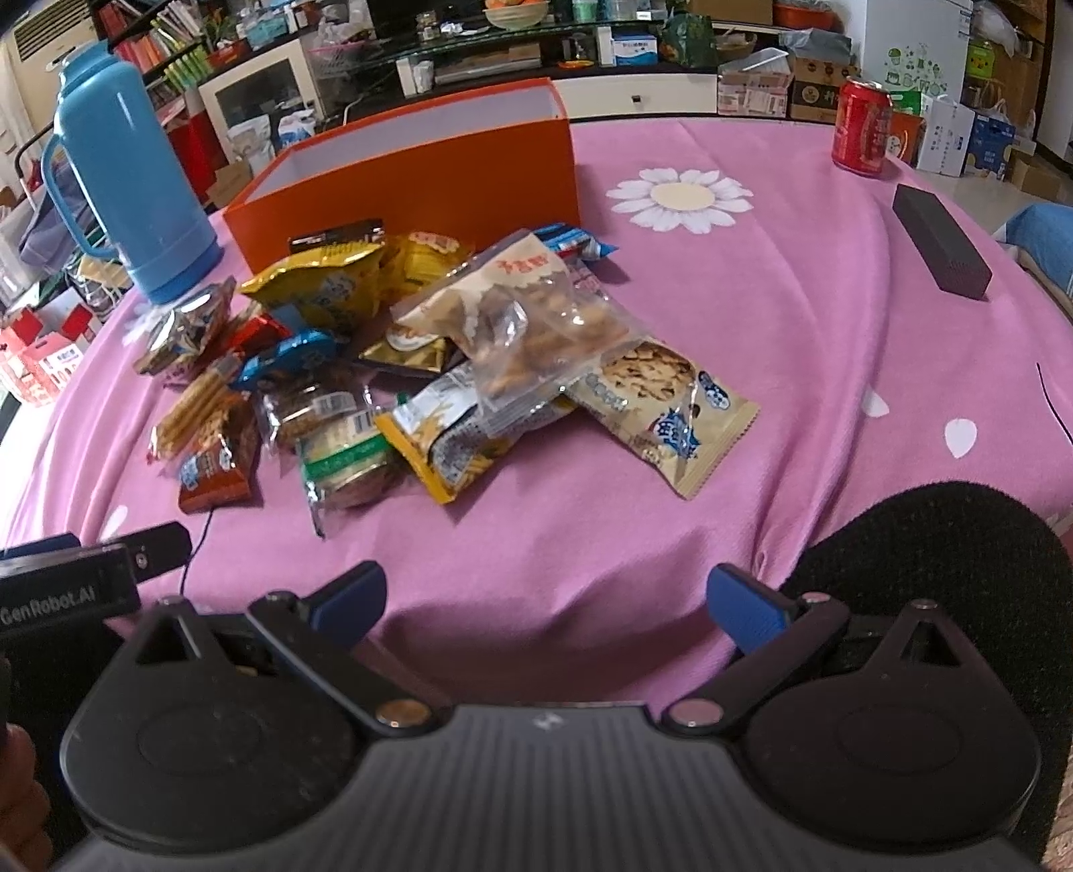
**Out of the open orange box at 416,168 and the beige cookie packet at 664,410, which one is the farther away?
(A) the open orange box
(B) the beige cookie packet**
(A) the open orange box

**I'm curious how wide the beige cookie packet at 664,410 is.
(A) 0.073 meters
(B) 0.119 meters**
(A) 0.073 meters

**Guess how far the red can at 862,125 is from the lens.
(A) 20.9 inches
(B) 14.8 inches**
(B) 14.8 inches

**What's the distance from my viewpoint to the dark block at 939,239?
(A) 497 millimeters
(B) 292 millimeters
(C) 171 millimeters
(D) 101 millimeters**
(B) 292 millimeters

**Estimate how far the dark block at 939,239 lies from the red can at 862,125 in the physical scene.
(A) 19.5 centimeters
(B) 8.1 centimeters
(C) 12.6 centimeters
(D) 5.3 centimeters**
(A) 19.5 centimeters

